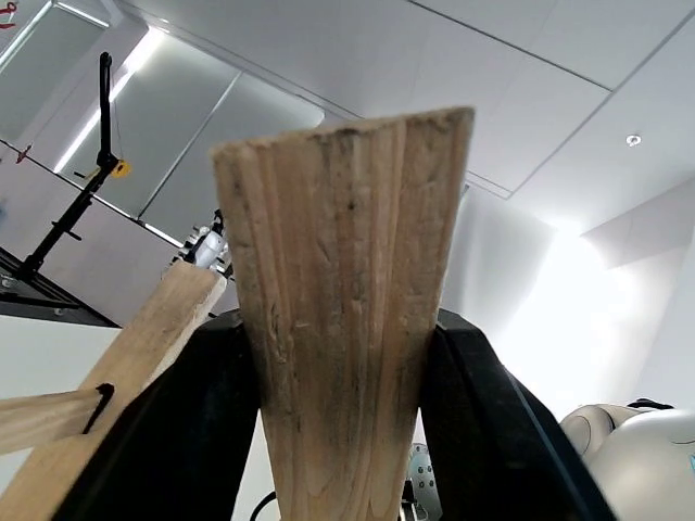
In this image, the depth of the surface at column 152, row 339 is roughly 214 mm.
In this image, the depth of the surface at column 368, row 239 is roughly 65 mm.
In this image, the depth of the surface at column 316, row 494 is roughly 95 mm.
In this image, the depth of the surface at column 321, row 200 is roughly 62 mm.
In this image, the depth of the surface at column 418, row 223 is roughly 64 mm.
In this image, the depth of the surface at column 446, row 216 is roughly 64 mm.
